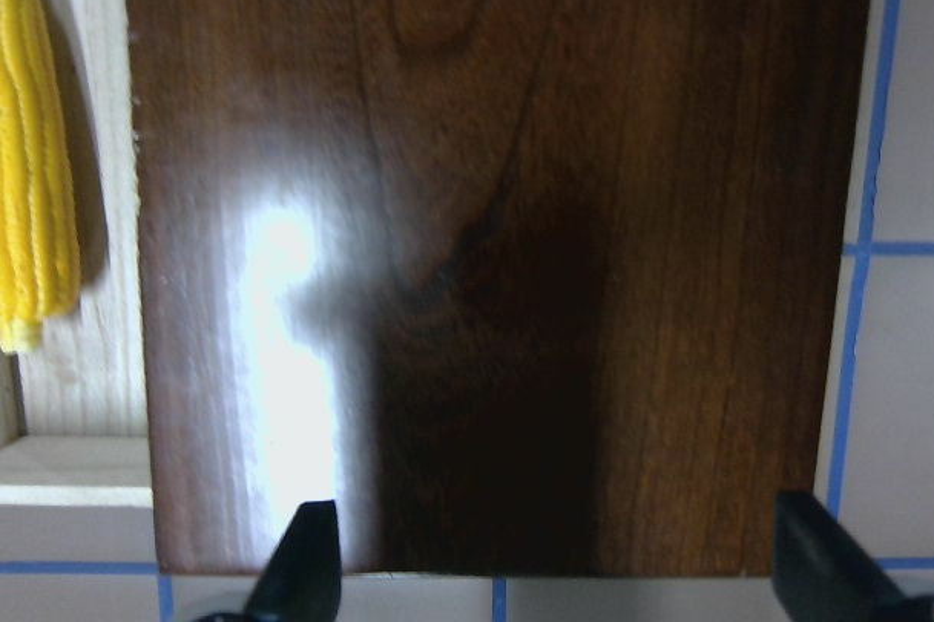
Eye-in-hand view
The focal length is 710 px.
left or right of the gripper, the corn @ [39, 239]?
left

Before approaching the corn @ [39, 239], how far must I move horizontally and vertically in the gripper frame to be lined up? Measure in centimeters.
left by 25.0 cm, then up by 4.4 cm

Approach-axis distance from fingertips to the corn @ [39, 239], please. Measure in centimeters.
21.4 cm

